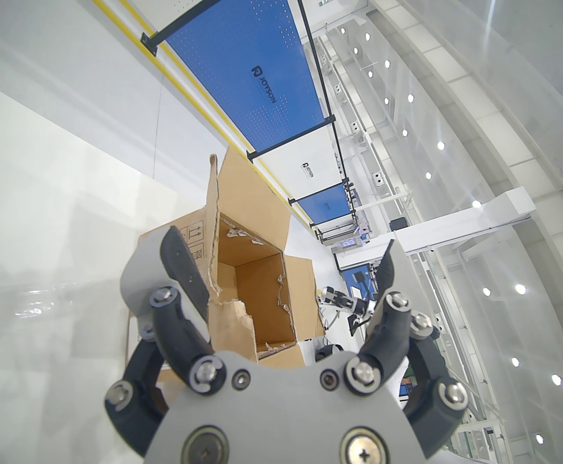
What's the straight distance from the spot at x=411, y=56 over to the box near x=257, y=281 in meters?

10.23 meters

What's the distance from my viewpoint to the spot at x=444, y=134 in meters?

6.78 meters

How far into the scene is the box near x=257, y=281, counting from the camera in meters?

0.60 meters

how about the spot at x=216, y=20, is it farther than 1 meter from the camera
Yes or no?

Yes

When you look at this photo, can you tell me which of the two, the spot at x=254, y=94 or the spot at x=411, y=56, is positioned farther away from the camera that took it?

The spot at x=411, y=56

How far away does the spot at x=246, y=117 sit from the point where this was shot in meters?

2.18 meters

